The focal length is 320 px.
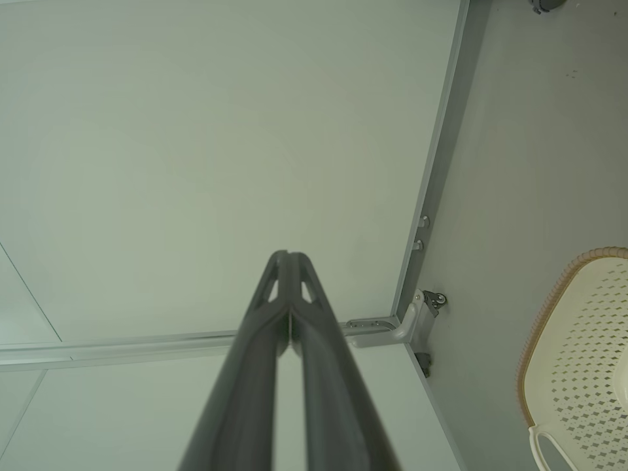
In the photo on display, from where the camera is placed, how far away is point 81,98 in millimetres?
636

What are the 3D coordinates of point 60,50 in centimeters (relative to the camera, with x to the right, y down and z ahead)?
(-51.3, -37.9, 58.3)

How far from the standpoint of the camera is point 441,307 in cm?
98.7

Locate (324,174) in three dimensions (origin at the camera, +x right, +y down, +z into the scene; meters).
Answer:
(0.026, -0.157, 0.832)

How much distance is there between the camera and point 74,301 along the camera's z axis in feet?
3.035

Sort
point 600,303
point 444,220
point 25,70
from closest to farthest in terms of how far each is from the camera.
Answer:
point 600,303 → point 25,70 → point 444,220

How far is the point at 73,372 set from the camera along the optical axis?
91.5 centimetres

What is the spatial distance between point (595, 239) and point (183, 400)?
0.990 m

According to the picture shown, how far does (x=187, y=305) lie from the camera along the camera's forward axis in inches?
39.48

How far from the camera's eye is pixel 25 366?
0.916 m

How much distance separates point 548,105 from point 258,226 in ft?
2.181

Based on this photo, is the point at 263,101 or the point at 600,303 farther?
the point at 263,101

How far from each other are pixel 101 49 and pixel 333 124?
51.8 centimetres

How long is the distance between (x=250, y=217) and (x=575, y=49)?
2.356 feet

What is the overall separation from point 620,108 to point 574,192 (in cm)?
13.7

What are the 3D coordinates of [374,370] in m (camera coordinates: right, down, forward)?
(0.174, 0.396, 0.963)

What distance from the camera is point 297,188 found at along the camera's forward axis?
2.766ft

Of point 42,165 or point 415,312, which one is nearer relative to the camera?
point 42,165

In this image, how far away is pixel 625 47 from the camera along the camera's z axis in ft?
1.498

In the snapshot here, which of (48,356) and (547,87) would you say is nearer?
(547,87)

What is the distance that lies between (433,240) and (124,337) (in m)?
1.060

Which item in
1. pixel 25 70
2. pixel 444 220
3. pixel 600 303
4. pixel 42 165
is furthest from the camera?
pixel 444 220

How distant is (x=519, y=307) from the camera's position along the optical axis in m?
0.695
